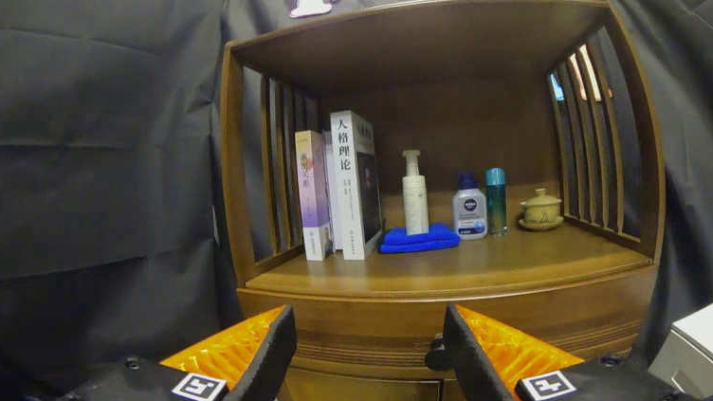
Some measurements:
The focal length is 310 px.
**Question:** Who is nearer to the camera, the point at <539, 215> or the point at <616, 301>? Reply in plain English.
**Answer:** Of the point at <539, 215> and the point at <616, 301>, nearest the camera position is the point at <616, 301>.

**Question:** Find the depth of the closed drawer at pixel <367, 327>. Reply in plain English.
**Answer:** Along the camera's viewing axis, the closed drawer at pixel <367, 327> is 13.2 inches out.

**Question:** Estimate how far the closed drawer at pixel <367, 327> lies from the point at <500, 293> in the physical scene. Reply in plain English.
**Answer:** The distance separating the point at <500, 293> and the closed drawer at pixel <367, 327> is roughly 6.2 inches.

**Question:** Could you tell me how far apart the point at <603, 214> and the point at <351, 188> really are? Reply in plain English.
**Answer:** Straight-line distance, the point at <603, 214> to the point at <351, 188>: 16.6 inches.

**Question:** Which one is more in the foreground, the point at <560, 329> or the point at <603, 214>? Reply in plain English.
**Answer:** Between the point at <560, 329> and the point at <603, 214>, the one more in the foreground is the point at <560, 329>.

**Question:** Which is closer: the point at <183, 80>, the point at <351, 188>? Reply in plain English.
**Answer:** Between the point at <183, 80> and the point at <351, 188>, the lens is nearest to the point at <351, 188>.

